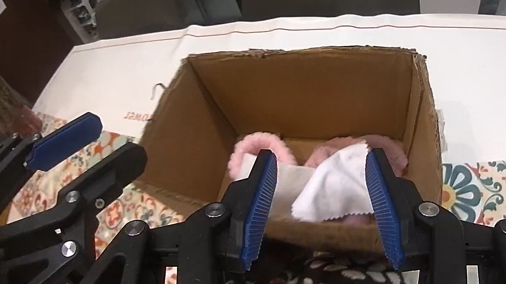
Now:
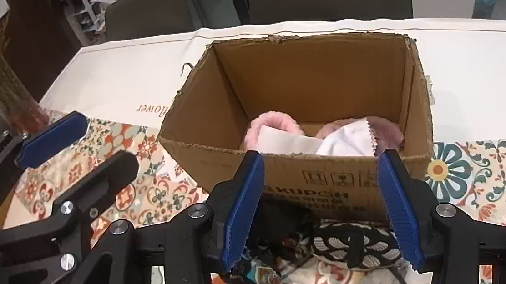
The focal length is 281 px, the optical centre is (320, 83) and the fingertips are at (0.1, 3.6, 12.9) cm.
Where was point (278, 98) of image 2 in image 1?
[268, 114]
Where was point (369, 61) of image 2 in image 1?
[369, 78]
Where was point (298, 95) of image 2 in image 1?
[289, 111]
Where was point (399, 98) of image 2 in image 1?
[404, 119]
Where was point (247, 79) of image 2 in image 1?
[231, 96]
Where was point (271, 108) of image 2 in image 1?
[258, 127]
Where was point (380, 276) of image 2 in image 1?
out of view
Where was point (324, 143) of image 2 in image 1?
[315, 173]
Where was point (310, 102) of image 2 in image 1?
[303, 118]
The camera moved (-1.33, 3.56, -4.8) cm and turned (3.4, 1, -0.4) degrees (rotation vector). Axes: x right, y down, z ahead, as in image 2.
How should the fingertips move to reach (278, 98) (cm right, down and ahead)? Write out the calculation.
Match in image 1: (268, 114)
Lens distortion: small
With the camera's turn undone = (268, 114) rotated by (-3.4, -1, 0.4) degrees = (262, 131)
Disparity in y = 131 − 98 = 33 px
Pixels from centre = 131 − 83 = 48 px
Depth = (focal length × move down − pixels from centre × move ahead) / disparity = (281 × 3.56 − 48 × (-4.8)) / 33 = (1000.36 − (-230.4)) / 33 = 1230.76 / 33 = 37.3 cm
Right of the camera = (x − centre x) × depth / focal length = (278 − 320) × 37.3 / 281 = -5.6 cm
Down from the camera = (y − centre y) × depth / focal length = (98 − 83) × 37.3 / 281 = 2.0 cm
Offset = (right, down, depth) − fingertips = (-5.6, 2.0, 37.3) − (0.1, 3.6, 12.9) = (-5.7, -1.6, 24.4) cm
Between the fingers? no
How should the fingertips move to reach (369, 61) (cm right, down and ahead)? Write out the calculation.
Match in image 1: (369, 78)
Lens distortion: small
With the camera's turn undone = (369, 78) rotated by (-3.4, -1, 0.4) degrees = (364, 95)
Disparity in y = 95 − 61 = 34 px
Pixels from centre = 95 − 83 = 12 px
Depth = (focal length × move down − pixels from centre × move ahead) / disparity = (281 × 3.56 − 12 × (-4.8)) / 34 = (1000.36 − (-57.6)) / 34 = 1057.96 / 34 = 31.1 cm
Right of the camera = (x − centre x) × depth / focal length = (369 − 320) × 31.1 / 281 = 5.4 cm
Down from the camera = (y − centre y) × depth / focal length = (61 − 83) × 31.1 / 281 = -2.4 cm
Offset = (right, down, depth) − fingertips = (5.4, -2.4, 31.1) − (0.1, 3.6, 12.9) = (5.3, -6.0, 18.2) cm
Between the fingers? no
